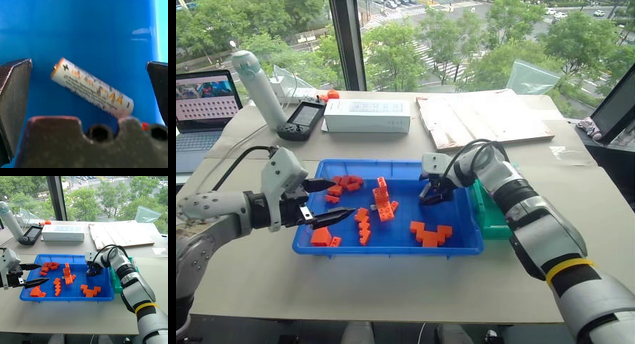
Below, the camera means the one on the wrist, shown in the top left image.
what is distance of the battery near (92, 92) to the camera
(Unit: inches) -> Estimated at 4.1 inches.
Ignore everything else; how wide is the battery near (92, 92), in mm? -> About 13 millimeters, judging by the image.
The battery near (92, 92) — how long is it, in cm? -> Best guess, 5.1 centimeters.
